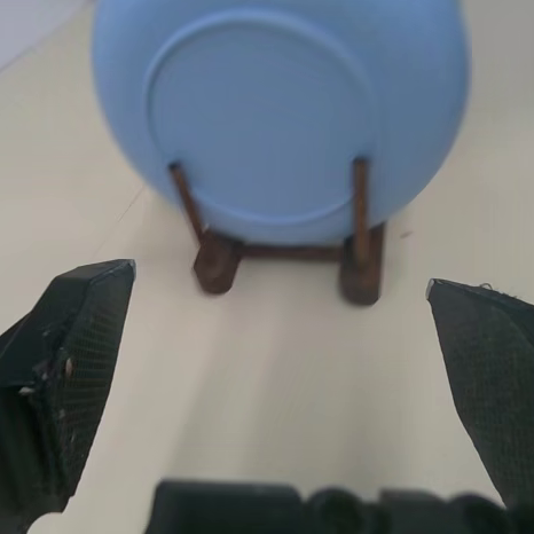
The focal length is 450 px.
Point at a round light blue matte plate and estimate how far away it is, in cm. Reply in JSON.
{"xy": [256, 84], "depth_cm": 18.1}
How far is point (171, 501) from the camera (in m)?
0.05
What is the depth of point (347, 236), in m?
0.25
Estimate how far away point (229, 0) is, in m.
0.16
